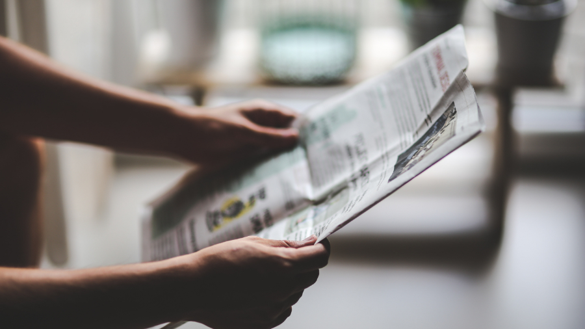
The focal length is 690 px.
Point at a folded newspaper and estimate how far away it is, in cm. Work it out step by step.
Location: (329, 160)
Edge pixels: (145, 257), (470, 85)
Size in the image = sqrt((470 - 145)^2 + (257 - 85)^2) = 368 px
Physical size ≈ 48.0 cm
Depth = focal length * physical size / size in the image = 690 * 48.0 / 368 = 90.0 cm
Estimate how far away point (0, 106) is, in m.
0.940
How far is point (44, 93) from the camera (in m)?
0.953
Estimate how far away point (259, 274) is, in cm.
76.6
